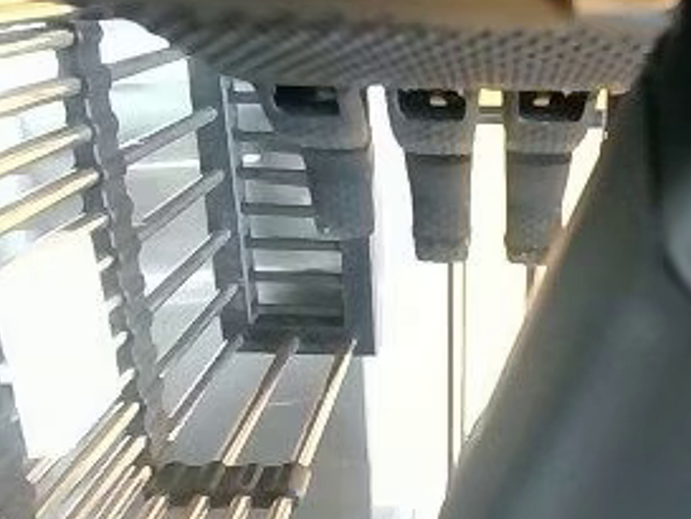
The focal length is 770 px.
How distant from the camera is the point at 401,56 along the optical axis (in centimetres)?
8.9

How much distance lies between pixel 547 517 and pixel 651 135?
27mm

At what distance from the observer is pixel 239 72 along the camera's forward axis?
0.339ft

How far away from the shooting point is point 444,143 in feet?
0.493

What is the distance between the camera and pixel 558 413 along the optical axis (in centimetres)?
4.9

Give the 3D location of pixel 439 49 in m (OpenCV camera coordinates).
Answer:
(0.010, -0.022, 0.085)

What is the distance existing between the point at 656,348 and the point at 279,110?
97 mm

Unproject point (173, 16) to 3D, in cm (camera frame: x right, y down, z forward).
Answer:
(-1.3, -1.9, 6.9)

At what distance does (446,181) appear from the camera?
16.4cm

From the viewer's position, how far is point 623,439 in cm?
4.6

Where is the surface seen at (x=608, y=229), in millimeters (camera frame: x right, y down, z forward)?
(17, -2, 48)

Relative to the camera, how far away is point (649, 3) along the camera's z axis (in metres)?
0.052

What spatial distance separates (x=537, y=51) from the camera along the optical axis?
0.080 meters

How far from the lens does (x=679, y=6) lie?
5.0 cm
